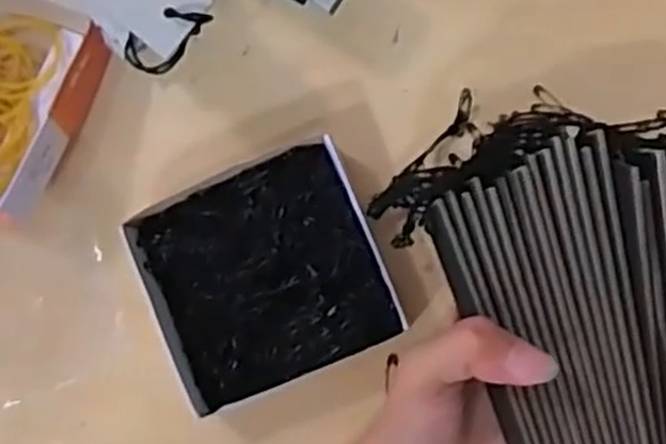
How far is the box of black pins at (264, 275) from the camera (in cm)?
36.9
